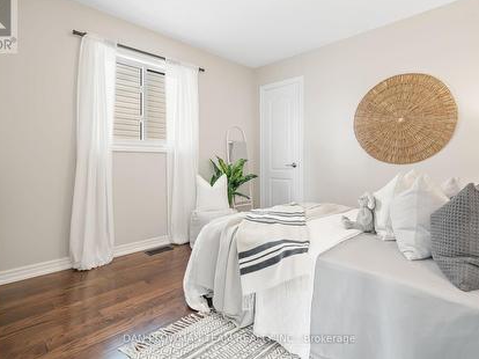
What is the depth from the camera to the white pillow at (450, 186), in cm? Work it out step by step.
Edges: (444, 195), (460, 180)
Physical size parallel to the image plane ≈ 12.6 cm
Size in pixels = √((460 - 444)² + (195 - 180)²) = 22 px
Focal length ≈ 260 px
Depth = focal length × physical size / size in pixels = 260 × 12.6 / 22 = 148.9 cm
